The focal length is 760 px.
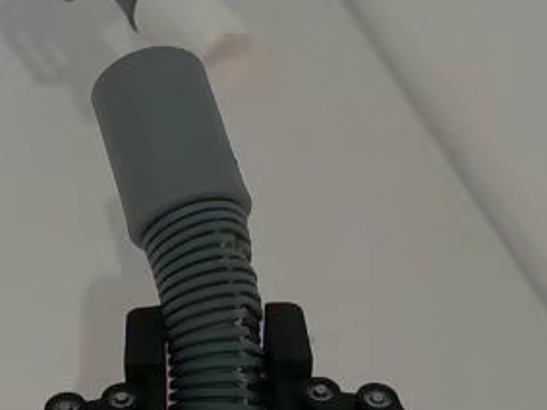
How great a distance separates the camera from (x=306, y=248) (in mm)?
390

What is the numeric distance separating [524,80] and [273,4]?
15.5 centimetres

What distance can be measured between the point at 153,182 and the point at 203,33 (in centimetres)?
4.6

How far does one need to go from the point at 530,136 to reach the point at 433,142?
53 mm

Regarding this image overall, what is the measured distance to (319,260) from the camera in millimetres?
388

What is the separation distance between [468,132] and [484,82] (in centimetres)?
3.1

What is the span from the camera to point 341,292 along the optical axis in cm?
38.2

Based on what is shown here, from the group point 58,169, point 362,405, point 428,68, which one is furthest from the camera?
point 428,68

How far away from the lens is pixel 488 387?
15.04 inches

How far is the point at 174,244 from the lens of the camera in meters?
0.169

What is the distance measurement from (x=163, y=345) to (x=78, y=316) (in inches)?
6.82

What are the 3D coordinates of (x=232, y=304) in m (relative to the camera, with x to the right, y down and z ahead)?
(-0.009, 0.022, 0.164)

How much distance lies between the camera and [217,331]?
163 millimetres

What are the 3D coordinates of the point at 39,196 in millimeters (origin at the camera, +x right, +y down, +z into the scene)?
(-110, -4, 350)

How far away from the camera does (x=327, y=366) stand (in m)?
0.356

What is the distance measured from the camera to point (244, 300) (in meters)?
0.165

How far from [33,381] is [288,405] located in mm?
180

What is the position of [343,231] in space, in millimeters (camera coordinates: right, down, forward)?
(35, 14, 404)

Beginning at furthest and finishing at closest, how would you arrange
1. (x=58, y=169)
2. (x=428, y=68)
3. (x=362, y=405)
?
(x=428, y=68) → (x=58, y=169) → (x=362, y=405)

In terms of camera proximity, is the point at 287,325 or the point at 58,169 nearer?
the point at 287,325

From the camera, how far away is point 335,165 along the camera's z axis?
42.8 centimetres

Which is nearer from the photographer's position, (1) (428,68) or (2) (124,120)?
(2) (124,120)

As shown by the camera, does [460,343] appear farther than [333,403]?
Yes
